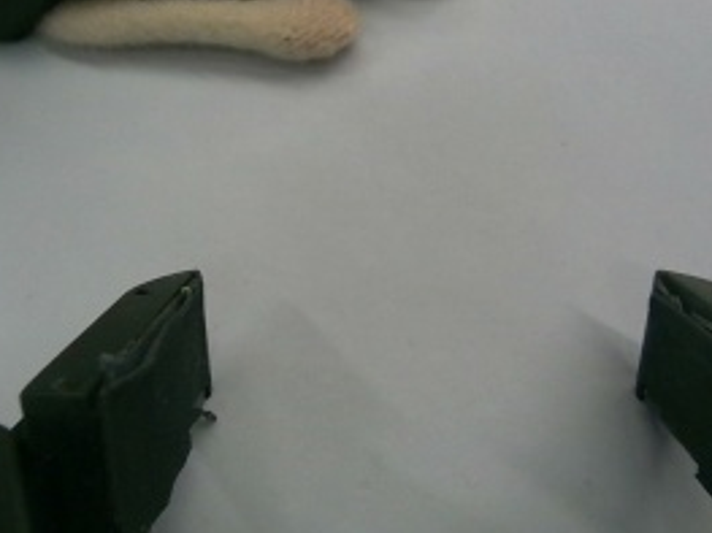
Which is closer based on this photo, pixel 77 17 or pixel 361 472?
pixel 361 472

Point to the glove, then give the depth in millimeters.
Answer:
(247, 14), 137 millimeters

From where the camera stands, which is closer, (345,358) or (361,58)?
(345,358)

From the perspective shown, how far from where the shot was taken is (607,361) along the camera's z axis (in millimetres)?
106

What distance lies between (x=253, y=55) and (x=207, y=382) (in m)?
0.085

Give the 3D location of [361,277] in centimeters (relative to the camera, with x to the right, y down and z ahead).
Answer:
(0.1, 0.2, 11.6)

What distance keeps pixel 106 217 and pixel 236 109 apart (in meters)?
0.039

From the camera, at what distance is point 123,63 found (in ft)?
0.483

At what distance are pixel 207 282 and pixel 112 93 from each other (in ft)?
0.194

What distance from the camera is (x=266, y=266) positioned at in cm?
11.8

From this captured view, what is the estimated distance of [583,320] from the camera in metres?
0.110

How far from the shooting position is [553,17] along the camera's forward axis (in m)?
0.152

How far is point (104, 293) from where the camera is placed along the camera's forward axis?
11.7cm

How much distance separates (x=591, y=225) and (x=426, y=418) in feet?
0.175

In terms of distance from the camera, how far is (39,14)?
0.143 meters

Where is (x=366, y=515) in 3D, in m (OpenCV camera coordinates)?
(0.002, 0.041, 0.096)

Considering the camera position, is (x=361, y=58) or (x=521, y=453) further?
(x=361, y=58)

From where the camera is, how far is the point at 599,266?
115mm
